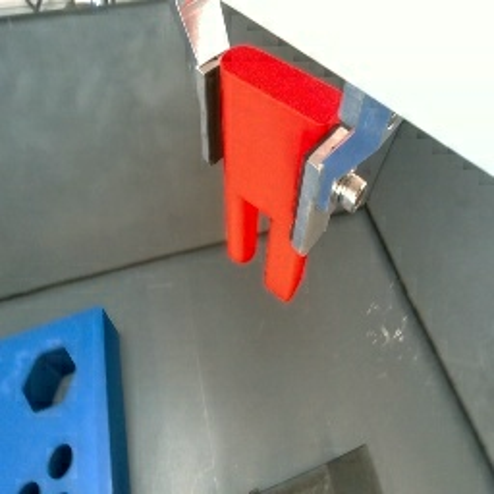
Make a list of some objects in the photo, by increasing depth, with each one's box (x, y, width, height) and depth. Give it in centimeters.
- blue board with holes: [0, 309, 129, 185], 24.6 cm
- gray metal block: [369, 125, 125, 338], 34.9 cm

